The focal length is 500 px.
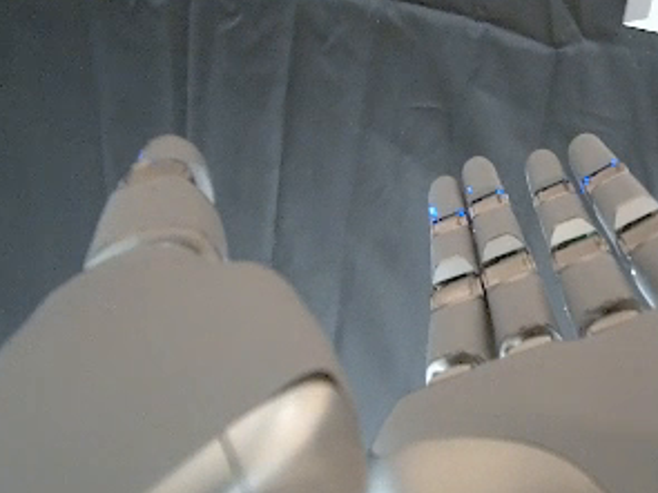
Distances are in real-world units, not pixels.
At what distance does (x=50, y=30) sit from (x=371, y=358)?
487 mm

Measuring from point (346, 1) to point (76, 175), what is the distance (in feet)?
1.177

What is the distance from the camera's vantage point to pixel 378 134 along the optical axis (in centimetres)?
57.0

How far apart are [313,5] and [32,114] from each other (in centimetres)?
33.1

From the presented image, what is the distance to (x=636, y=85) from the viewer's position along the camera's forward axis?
19.49 inches

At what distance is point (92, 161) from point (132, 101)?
3.26 inches

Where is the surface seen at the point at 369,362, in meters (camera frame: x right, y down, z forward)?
(0.058, 0.139, 0.665)

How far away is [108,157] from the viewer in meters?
0.643

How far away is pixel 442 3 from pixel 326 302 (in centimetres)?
35.5

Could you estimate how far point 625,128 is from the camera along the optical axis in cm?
51.0

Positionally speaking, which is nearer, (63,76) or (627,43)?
(627,43)

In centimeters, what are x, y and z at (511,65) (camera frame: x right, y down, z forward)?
(20.4, -18.7, 51.8)

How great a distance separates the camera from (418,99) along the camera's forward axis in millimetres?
550

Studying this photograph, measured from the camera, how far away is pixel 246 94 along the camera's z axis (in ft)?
1.925

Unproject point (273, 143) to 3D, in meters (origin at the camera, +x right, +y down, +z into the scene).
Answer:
(-0.056, -0.108, 0.598)

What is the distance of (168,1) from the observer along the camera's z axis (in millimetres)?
574

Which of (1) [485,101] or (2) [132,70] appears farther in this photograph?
(2) [132,70]

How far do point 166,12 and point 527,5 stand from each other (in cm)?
38.5

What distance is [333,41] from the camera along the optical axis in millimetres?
548

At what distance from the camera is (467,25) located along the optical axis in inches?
20.32

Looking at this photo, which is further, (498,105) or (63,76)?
(63,76)
